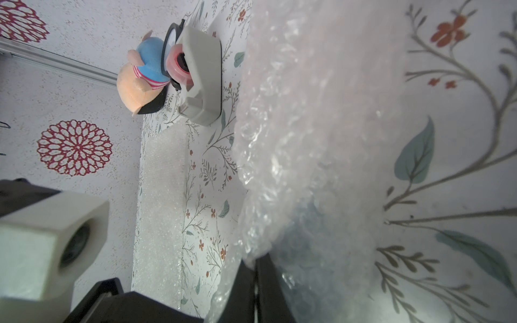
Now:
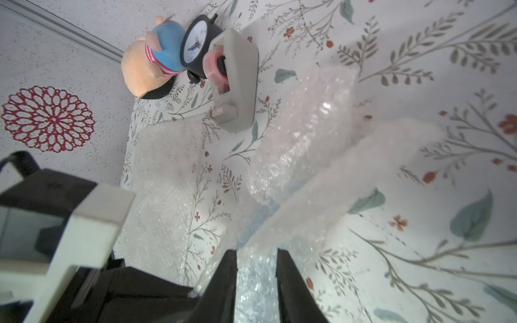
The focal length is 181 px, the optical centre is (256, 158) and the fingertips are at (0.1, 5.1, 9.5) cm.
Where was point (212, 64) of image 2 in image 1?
[172, 63]
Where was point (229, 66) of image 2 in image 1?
[188, 61]
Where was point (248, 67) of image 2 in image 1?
[210, 59]
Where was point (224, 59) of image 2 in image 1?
[184, 56]
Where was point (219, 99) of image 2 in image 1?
[187, 95]
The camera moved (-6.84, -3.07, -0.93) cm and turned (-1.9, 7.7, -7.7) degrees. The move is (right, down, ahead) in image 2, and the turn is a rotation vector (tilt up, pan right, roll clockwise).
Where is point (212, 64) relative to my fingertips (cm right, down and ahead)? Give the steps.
In image 1: (172, 63)
Lens distortion: small
With the camera's turn undone = (172, 63) rotated by (1.9, -7.7, 7.7) degrees = (154, 35)
Disparity in x = 154 - 212 = -58 px
Pixels from centre = 154 - 256 = -102 px
Depth = (focal length * move right - pixels from centre * move ahead) / disparity = (181 * (-6.84) - (-102) * (-0.93)) / (-58) = (-1238.04 - 94.86) / (-58) = -1332.9 / (-58) = 23.0 cm
Right of the camera ~ -5.6 cm
Down from the camera ~ -11.1 cm
Offset = (right, down, depth) - fingertips = (-5.6, -11.1, 23.0) - (0.1, 5.1, 9.5) = (-5.7, -16.2, 13.5) cm
Between the fingers? no
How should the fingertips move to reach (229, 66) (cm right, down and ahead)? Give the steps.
In image 1: (188, 61)
Lens distortion: small
With the camera's turn undone = (188, 61) rotated by (1.9, -7.7, 7.7) degrees = (172, 36)
Disparity in x = 172 - 229 = -57 px
Pixels from centre = 172 - 256 = -84 px
Depth = (focal length * move right - pixels from centre * move ahead) / disparity = (181 * (-6.84) - (-84) * (-0.93)) / (-57) = (-1238.04 - 78.12) / (-57) = -1316.16 / (-57) = 23.1 cm
Right of the camera ~ -3.5 cm
Down from the camera ~ -11.1 cm
Offset = (right, down, depth) - fingertips = (-3.5, -11.1, 23.1) - (0.1, 5.1, 9.5) = (-3.6, -16.2, 13.6) cm
Between the fingers? no
